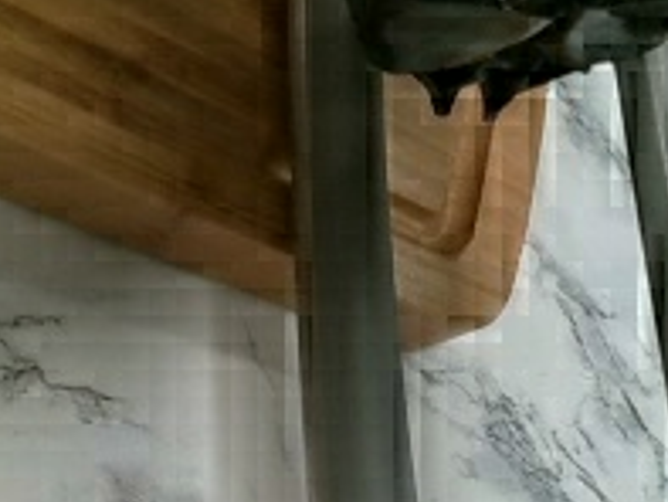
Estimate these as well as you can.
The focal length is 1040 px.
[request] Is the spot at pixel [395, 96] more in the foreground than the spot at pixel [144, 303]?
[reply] No.
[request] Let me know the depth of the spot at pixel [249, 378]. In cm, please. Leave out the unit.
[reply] 20.2
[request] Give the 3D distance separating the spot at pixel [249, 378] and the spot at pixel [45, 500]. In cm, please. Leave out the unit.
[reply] 4.8
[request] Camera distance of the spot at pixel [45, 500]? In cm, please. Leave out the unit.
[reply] 16.9
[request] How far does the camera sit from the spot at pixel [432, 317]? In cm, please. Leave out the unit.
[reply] 21.4
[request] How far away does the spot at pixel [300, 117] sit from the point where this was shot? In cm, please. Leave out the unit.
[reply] 19.5
